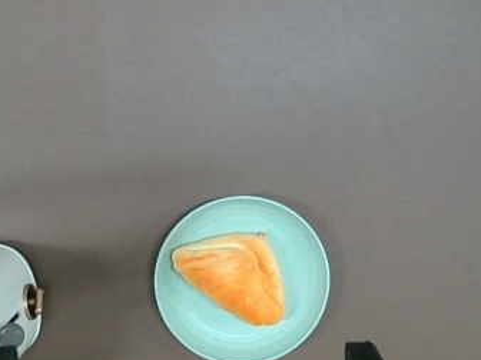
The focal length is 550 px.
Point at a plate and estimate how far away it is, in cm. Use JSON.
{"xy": [221, 337], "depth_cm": 64.5}
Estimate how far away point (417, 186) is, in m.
0.645
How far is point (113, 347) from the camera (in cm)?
65.5
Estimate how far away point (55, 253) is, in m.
0.643
